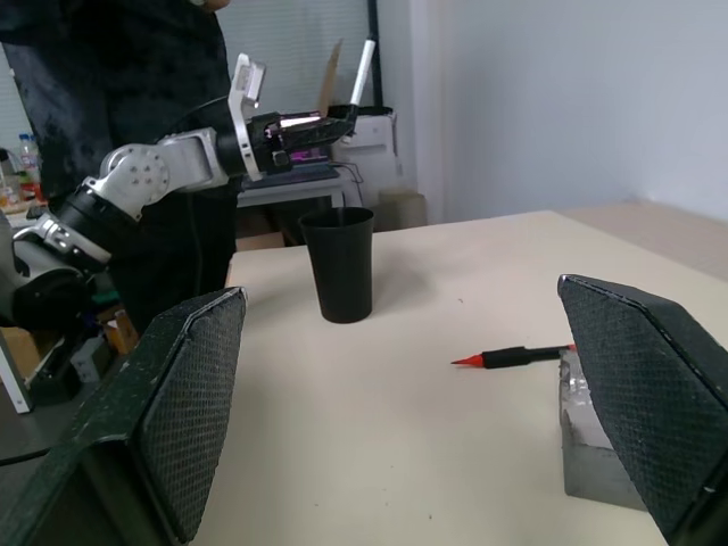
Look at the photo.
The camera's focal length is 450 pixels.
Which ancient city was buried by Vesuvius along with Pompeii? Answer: Herculaneum
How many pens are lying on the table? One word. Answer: One
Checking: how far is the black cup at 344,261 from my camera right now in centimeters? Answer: 46.4
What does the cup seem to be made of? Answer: Black plastic
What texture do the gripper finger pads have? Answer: A fine, grid-like texture
